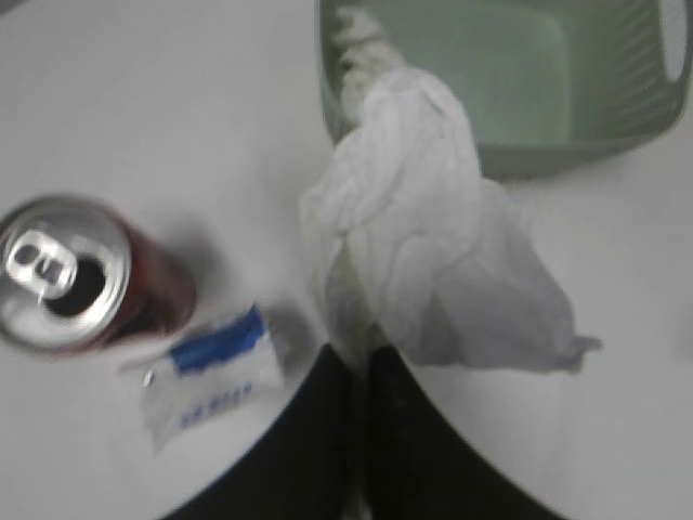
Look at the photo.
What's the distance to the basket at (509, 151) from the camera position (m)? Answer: 0.316 m
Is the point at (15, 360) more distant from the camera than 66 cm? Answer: no
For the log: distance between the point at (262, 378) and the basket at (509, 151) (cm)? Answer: 19.1 cm
